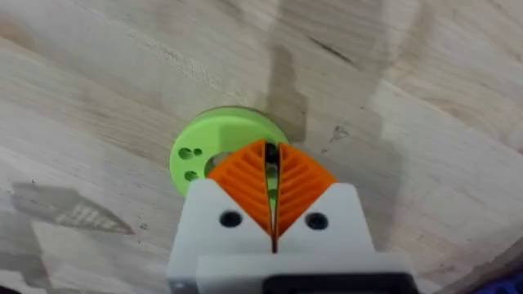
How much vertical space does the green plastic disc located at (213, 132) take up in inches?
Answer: 0.8
